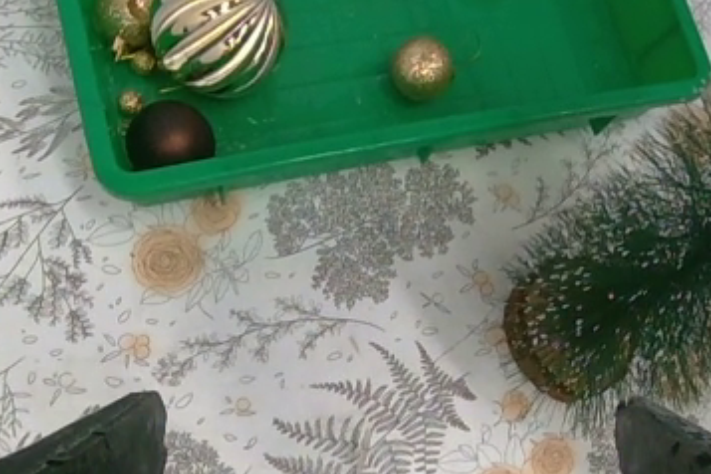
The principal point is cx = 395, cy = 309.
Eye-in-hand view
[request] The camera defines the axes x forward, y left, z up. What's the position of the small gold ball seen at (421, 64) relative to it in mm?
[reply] (464, -16, 147)
